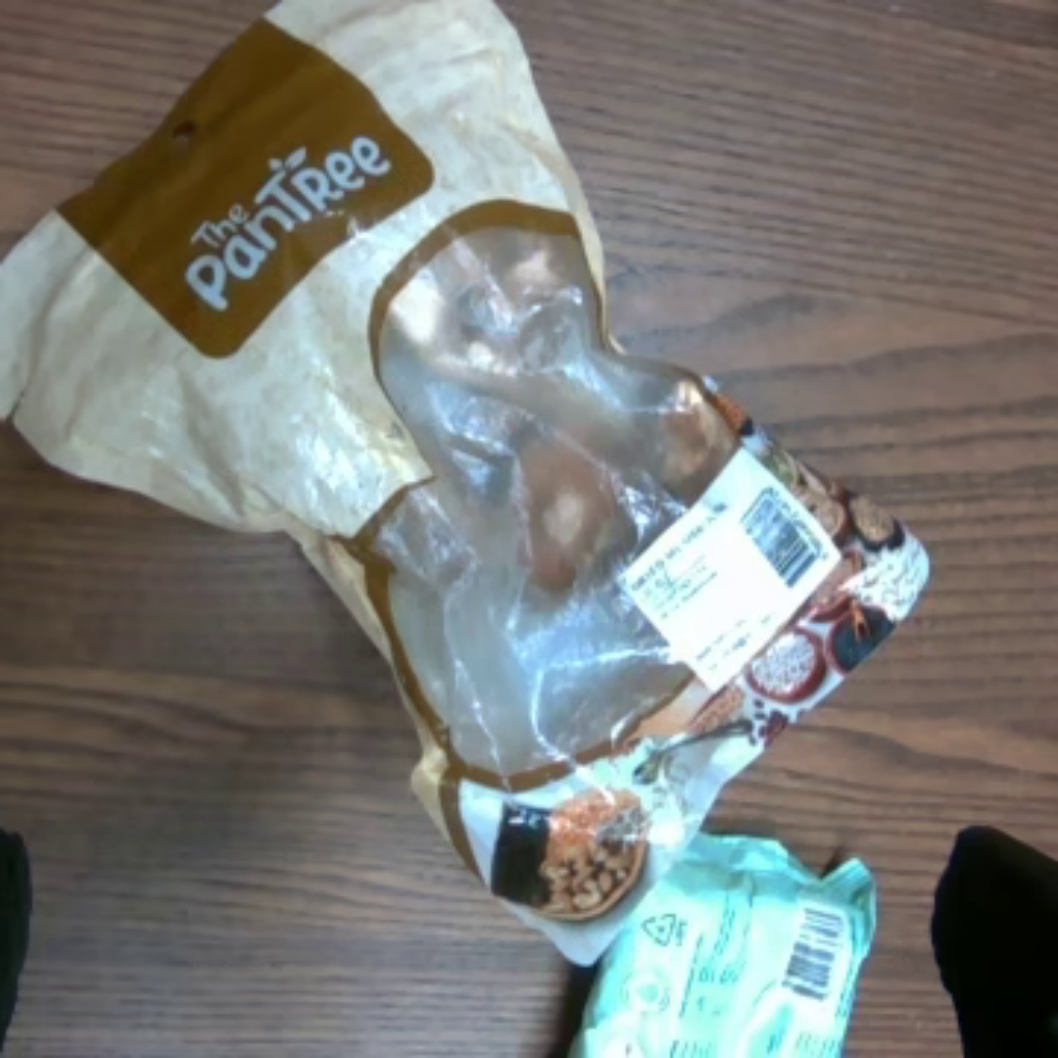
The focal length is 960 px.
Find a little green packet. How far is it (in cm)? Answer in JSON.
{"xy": [727, 974], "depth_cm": 25.7}
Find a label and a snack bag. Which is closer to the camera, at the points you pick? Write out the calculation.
Label: at (736, 568), depth ~ 23.2 cm
Snack bag: at (283, 336), depth ~ 19.9 cm
Depths: 19.9 < 23.2
Answer: snack bag
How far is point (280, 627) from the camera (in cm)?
25.2
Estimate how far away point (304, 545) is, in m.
0.231
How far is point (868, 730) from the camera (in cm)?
28.4
